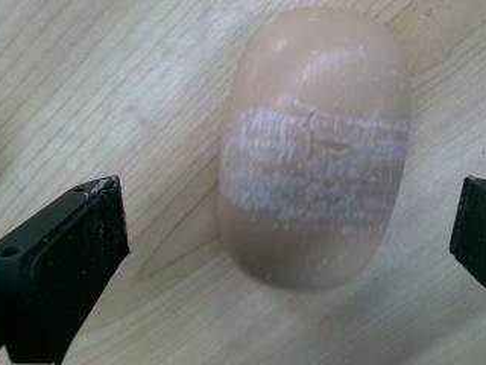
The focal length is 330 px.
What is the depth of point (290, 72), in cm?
8.9
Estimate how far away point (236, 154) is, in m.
0.10
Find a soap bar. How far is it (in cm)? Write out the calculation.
Position in the image: (315, 137)
Endpoints: (224, 139), (404, 159)
Size in pixels = √((404 - 224)² + (159 - 139)²) = 181 px
True size ≈ 5.3 cm
Depth = focal length · true size / size in pixels = 330 · 5.3 / 181 = 9.7 cm
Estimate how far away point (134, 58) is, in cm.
11.4
